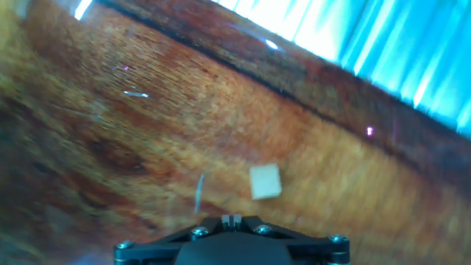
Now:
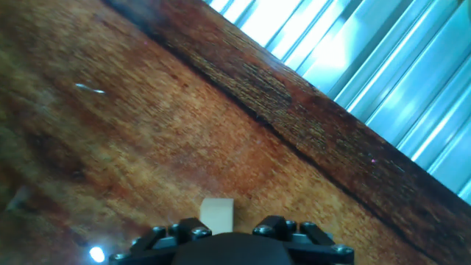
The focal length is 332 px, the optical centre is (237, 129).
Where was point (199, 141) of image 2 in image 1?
[236, 121]
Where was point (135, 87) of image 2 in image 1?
[174, 86]
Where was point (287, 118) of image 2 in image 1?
[306, 88]
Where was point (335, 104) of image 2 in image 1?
[343, 69]
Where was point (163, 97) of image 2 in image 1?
[198, 90]
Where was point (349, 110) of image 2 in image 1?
[356, 72]
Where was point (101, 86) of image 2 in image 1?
[144, 90]
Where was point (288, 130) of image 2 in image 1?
[309, 97]
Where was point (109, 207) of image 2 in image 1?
[170, 191]
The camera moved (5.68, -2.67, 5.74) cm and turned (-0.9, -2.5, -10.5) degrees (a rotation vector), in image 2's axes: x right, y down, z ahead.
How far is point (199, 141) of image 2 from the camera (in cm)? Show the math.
In image 1: (236, 121)
Lens distortion: small
Corrected for the turn = (236, 121) rotated by (0.9, 2.5, 10.5) degrees = (252, 117)
Disparity in x = 252 - 199 = 53 px
Pixels from centre = 252 - 237 = 15 px
Depth = (focal length * move right - pixels from centre * move ahead) / disparity = (332 * 5.68 - 15 * 5.74) / 53 = (1885.76 - 86.1) / 53 = 1799.66 / 53 = 34.0 cm
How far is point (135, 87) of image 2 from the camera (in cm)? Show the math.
In image 1: (174, 86)
Lens distortion: small
Corrected for the turn = (174, 86) rotated by (0.9, 2.5, 10.5) degrees = (198, 72)
Disparity in x = 198 - 135 = 63 px
Pixels from centre = 198 - 237 = -39 px
Depth = (focal length * move right - pixels from centre * move ahead) / disparity = (332 * 5.68 - (-39) * 5.74) / 63 = (1885.76 - (-223.86)) / 63 = 2109.62 / 63 = 33.5 cm
